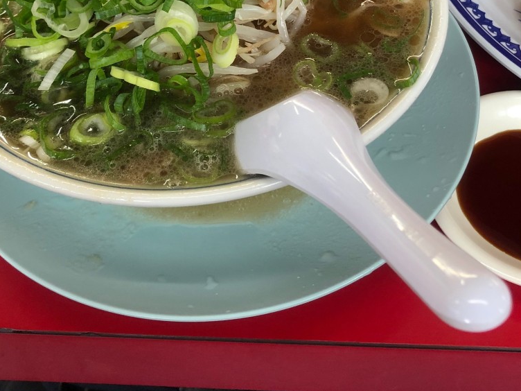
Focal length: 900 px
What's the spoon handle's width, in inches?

1.1 in

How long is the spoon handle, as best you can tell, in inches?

4.6 in

